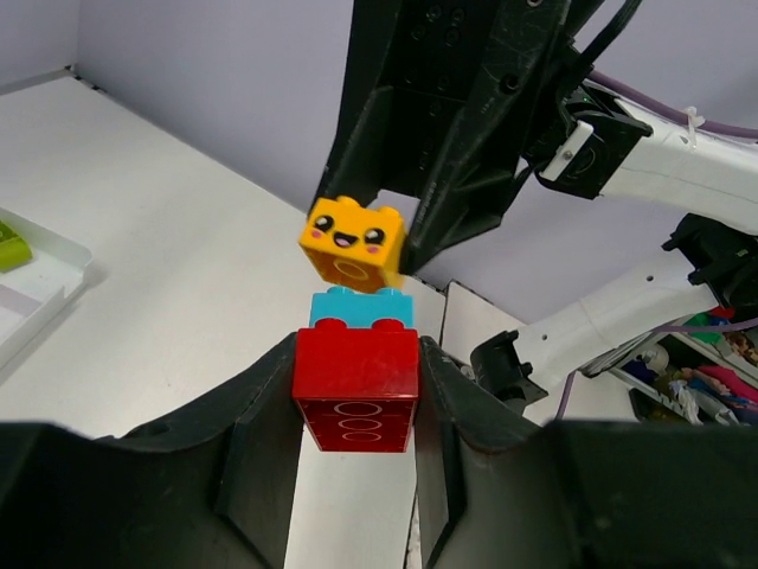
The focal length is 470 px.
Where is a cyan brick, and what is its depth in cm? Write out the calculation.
Location: (361, 307)
Edges: (312, 306), (414, 309)
Size in pixels = sqrt((414 - 312)^2 + (309 - 306)^2) = 102 px
Real size: about 3.0 cm
Depth = focal length * real size / size in pixels = 470 * 3.0 / 102 = 13.8 cm
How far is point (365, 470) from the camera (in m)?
0.504
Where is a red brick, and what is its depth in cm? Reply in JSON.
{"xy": [355, 392], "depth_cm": 11.1}
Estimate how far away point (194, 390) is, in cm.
47.0
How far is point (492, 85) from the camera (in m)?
0.172
